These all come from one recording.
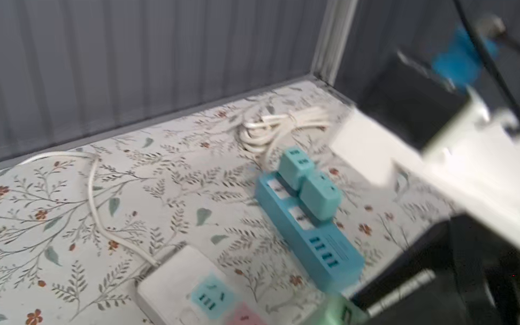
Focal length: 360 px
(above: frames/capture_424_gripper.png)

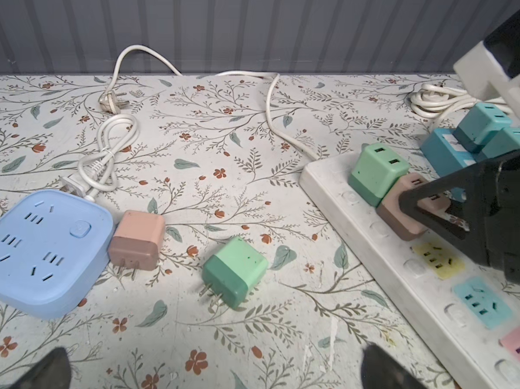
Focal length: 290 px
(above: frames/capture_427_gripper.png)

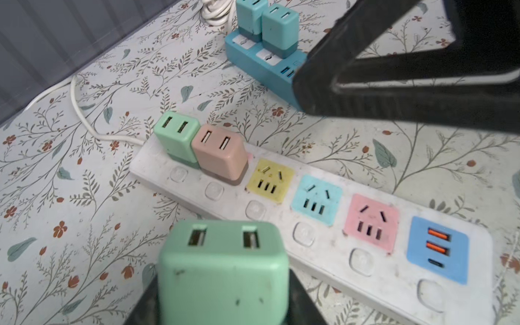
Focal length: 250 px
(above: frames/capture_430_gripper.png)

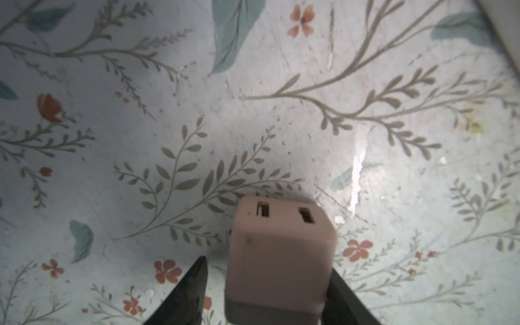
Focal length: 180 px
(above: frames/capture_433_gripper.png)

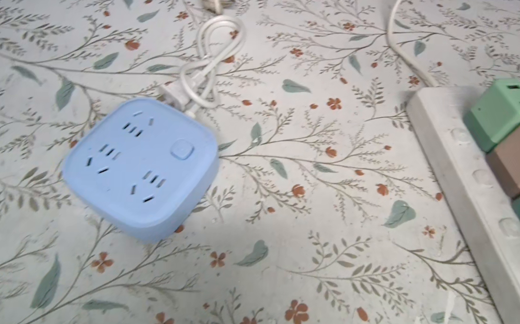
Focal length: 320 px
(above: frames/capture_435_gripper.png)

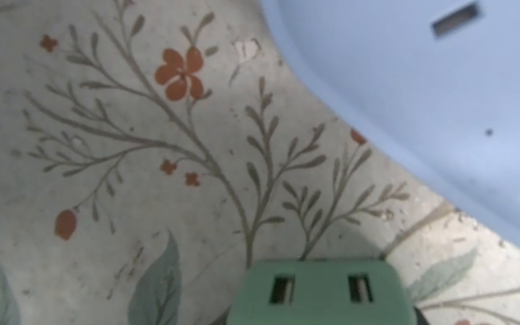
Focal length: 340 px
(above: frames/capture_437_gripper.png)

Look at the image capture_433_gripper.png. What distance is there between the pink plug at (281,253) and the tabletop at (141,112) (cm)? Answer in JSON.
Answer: {"value_cm": 8.1}
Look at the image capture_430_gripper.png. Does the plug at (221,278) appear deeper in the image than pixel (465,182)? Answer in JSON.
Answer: {"value": false}
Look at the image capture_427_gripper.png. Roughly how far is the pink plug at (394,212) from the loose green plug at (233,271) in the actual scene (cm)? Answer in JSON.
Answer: {"value_cm": 16.0}
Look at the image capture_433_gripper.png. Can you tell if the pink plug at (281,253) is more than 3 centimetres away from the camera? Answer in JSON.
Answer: {"value": true}
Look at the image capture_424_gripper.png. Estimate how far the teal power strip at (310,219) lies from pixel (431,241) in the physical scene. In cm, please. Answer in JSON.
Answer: {"value_cm": 25.8}
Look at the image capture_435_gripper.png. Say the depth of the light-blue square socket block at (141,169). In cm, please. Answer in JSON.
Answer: {"value_cm": 24.0}
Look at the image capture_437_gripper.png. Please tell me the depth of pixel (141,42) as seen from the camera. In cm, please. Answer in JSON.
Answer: {"value_cm": 8.8}
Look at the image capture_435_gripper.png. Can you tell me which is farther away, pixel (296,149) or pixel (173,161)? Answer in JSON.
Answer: {"value": "pixel (296,149)"}
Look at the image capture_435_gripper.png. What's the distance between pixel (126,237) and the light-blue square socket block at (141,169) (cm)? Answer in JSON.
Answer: {"value_cm": 5.0}
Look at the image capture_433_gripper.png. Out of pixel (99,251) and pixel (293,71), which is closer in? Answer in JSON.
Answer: {"value": "pixel (293,71)"}
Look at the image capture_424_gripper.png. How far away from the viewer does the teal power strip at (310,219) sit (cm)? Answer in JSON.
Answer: {"value_cm": 45.3}
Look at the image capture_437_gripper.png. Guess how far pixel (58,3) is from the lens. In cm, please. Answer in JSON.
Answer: {"value_cm": 8.9}
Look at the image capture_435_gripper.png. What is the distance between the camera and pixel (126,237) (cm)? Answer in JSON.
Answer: {"value_cm": 24.3}
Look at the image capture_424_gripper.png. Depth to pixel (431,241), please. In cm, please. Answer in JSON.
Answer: {"value_cm": 19.8}
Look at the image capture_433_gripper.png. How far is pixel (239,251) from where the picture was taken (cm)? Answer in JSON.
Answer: {"value_cm": 6.7}
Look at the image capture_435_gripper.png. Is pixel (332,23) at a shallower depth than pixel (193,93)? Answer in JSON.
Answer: {"value": false}
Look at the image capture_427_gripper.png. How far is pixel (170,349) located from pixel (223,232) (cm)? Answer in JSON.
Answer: {"value_cm": 11.6}
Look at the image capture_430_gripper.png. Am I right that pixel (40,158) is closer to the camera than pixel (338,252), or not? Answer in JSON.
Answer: {"value": false}
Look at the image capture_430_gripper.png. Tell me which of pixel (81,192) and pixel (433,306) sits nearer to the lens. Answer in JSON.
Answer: {"value": "pixel (433,306)"}
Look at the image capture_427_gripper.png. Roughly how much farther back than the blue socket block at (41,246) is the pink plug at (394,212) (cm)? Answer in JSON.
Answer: {"value_cm": 7.7}
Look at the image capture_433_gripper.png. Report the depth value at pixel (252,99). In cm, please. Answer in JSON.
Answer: {"value_cm": 7.8}
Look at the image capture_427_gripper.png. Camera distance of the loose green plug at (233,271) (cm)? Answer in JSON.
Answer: {"value_cm": 24.7}
